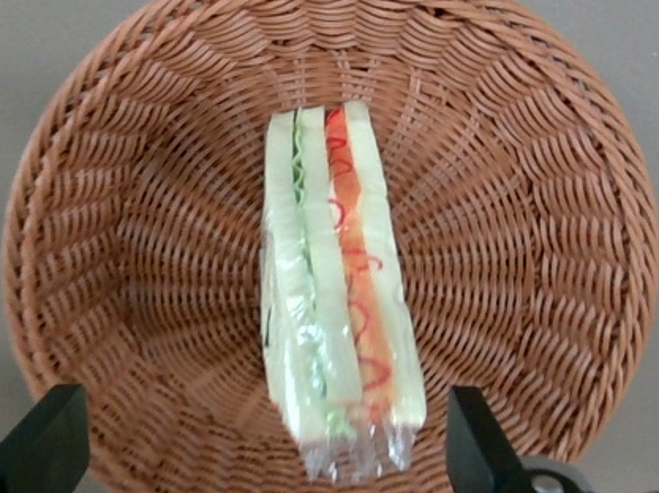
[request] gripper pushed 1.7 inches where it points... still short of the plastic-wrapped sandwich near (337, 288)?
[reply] Yes
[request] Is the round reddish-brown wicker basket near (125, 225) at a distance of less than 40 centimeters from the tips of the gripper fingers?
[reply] Yes
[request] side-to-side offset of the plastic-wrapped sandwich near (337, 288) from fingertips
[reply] About 0.020 meters to the right.
